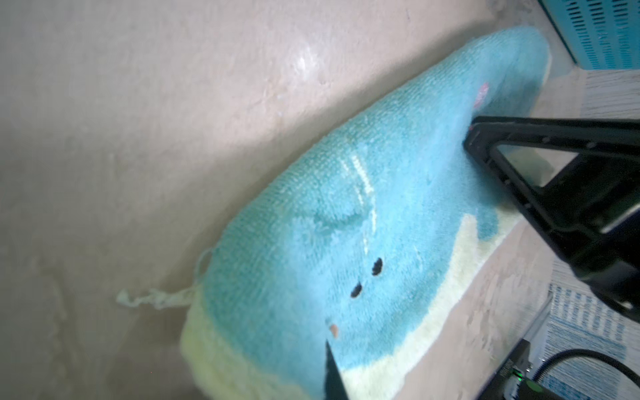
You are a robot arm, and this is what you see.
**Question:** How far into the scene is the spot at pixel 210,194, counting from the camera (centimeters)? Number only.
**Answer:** 7.2

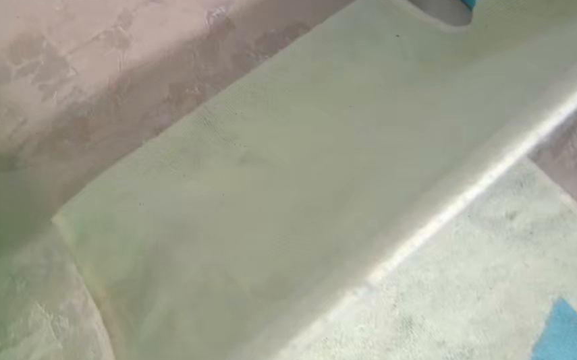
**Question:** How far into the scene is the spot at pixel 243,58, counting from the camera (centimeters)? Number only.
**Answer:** 30.7

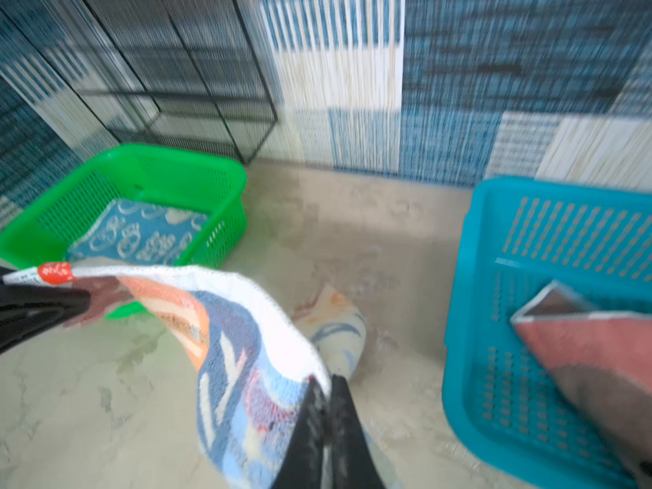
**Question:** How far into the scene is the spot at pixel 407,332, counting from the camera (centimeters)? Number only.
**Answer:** 33.5

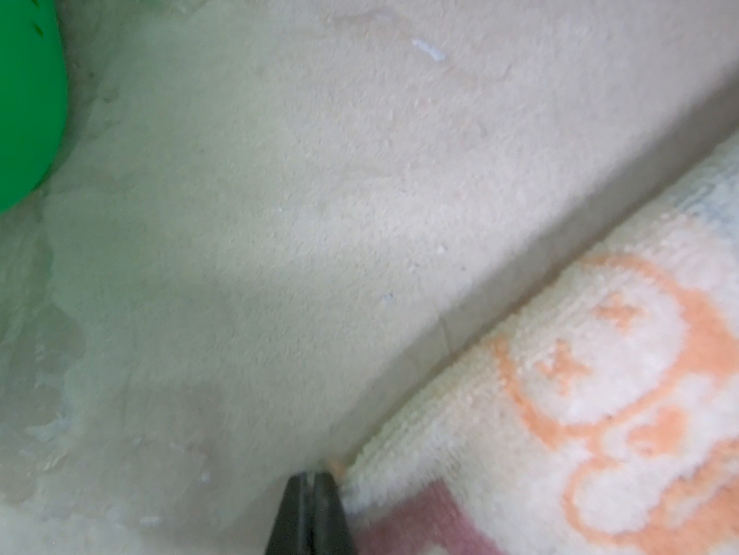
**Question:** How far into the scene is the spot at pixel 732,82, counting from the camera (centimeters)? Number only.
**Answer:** 9.6

